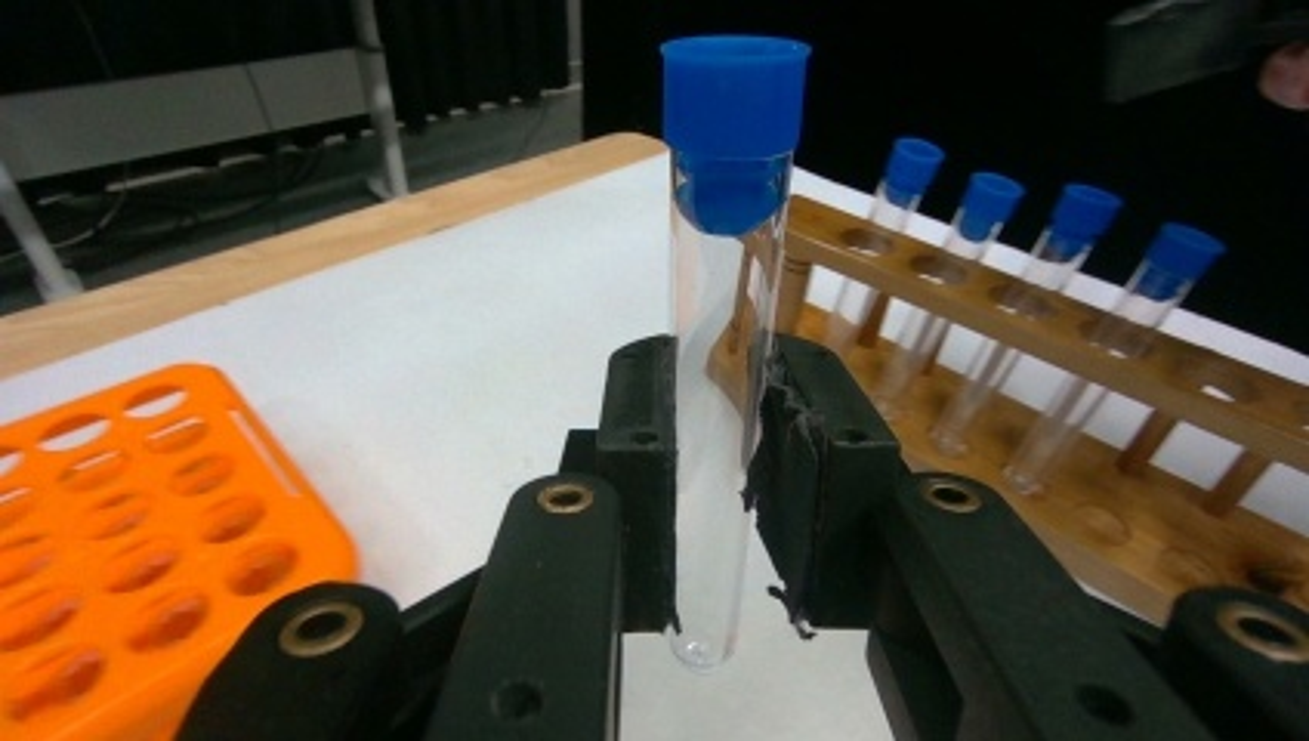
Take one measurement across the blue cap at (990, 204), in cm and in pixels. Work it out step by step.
Real size ~ 2.1 cm
Edges: (979, 239), (999, 178)
Apparent size = sqrt((999 - 979)**2 + (239 - 178)**2) = 64 px
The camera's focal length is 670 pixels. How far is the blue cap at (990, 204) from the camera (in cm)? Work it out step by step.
Depth = focal length * real size / apparent size = 670 * 2.1 / 64 = 22.0 cm
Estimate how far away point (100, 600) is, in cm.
16.6
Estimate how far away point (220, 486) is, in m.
0.20
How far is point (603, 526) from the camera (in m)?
0.07
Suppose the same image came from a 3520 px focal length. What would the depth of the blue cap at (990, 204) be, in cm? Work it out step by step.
Depth = focal length * real size / apparent size = 3520 * 2.1 / 64 = 115.5 cm
